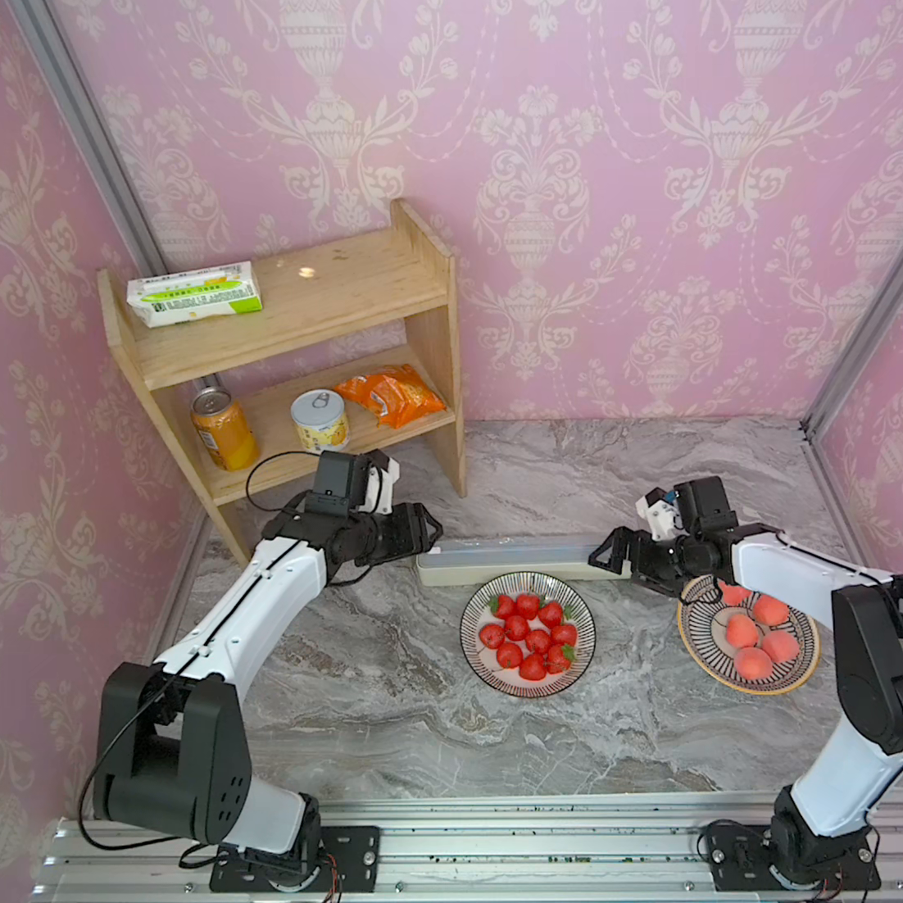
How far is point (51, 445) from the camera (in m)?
0.774
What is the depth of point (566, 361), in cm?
114.2
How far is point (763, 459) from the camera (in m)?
1.174
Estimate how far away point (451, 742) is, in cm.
84.6
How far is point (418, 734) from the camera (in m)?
0.854
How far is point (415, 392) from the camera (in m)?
0.913
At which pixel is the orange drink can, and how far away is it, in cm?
(223, 426), 79.8 cm
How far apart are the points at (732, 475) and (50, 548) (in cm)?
108.4
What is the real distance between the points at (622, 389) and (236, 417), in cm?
71.9
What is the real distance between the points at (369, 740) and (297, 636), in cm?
20.4
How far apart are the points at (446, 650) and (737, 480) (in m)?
0.626
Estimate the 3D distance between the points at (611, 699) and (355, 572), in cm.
45.6
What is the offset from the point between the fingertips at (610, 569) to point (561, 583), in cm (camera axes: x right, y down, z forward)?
-7.6, 2.3, 0.7
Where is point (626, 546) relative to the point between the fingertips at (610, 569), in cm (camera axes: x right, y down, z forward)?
0.5, -4.5, -8.6
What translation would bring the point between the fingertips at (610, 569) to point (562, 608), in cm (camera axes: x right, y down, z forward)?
-7.6, 6.0, -0.7
